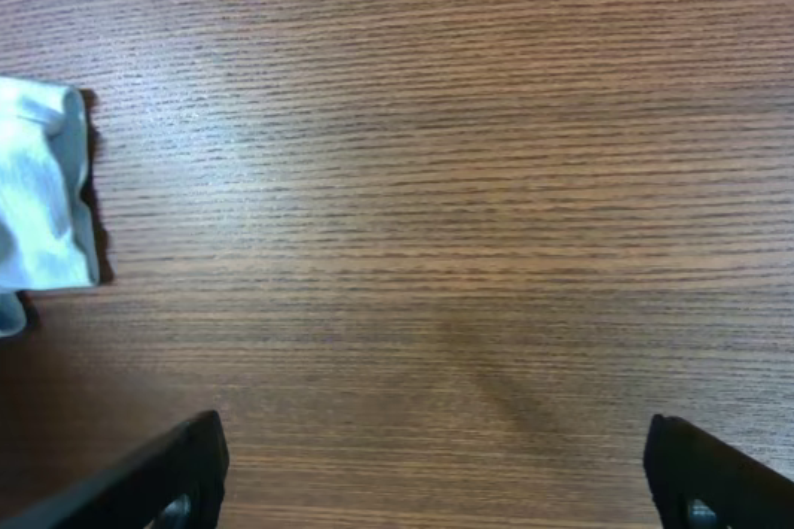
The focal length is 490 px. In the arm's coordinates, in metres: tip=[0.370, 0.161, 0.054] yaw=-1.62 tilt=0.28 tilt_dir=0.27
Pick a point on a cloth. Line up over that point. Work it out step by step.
Cloth: at (36, 254)
Spot straight below the gripper: (465, 332)
Offset right in the image ≈ -0.151 m
Offset up in the image ≈ 0.024 m
Image right, in the arm's axes = (cos(yaw), sin(yaw)) = (cos(-1.62), sin(-1.62)) = (-0.049, -0.999)
Image up, in the arm's axes = (-sin(yaw), cos(yaw)) = (0.999, -0.049)
Move = offset right × image right + offset up × image up = -0.151 × (-0.049, -0.999) + 0.024 × (0.999, -0.049) = (0.031, 0.150) m
Goal = tip + move = (0.370, 0.161) + (0.031, 0.150) = (0.401, 0.311) m
Length of the move = √(0.031² + 0.150²) = 0.153 m
Already lined up (within 0.02 m)? 0.153 ≥ 0.02, so no
